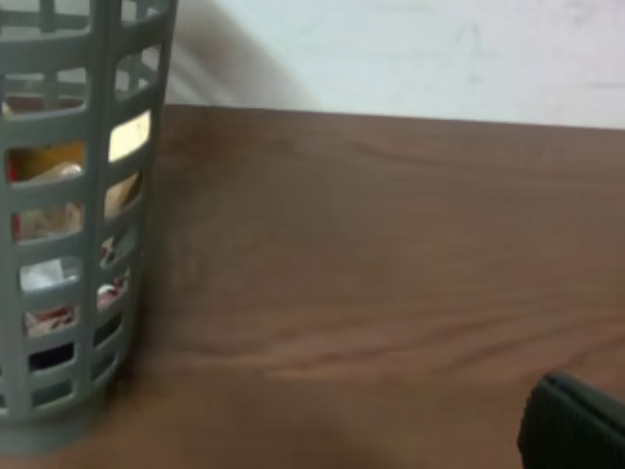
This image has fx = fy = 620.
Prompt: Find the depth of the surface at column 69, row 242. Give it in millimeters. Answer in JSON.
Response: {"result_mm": 191}

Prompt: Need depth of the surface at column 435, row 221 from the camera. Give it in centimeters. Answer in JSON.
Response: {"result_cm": 49.9}

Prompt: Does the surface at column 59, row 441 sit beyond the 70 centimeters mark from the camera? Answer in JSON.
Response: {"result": false}

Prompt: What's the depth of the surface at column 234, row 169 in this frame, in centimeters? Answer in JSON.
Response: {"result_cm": 51.4}

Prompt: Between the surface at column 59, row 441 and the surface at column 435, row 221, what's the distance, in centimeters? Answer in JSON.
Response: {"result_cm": 32.6}

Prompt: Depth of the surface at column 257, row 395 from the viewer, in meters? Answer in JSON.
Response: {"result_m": 0.326}

